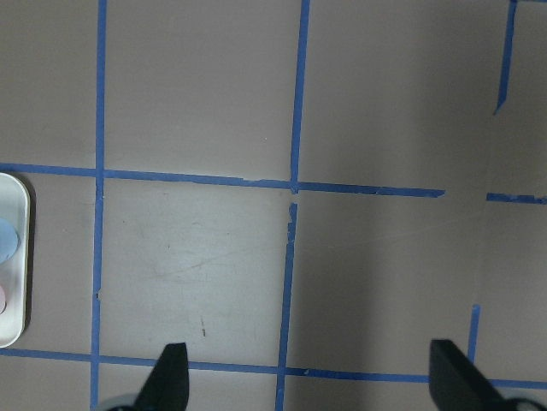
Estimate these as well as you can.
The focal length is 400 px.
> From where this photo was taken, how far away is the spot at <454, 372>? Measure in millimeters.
124 mm
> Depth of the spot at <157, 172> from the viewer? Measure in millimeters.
487 mm
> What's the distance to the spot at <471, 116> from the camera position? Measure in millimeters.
478 mm
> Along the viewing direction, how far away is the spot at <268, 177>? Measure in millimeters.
487 mm
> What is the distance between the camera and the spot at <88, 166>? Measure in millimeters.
487 mm
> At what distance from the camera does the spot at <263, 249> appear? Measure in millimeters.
496 mm
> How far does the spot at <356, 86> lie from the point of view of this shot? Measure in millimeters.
476 mm
